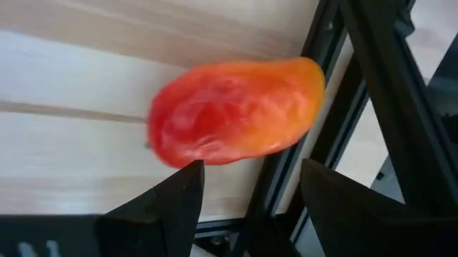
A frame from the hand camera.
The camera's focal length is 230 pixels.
Operator: my fingertips and the orange pepper, less than 100 millimeters apart?
Robot: Yes
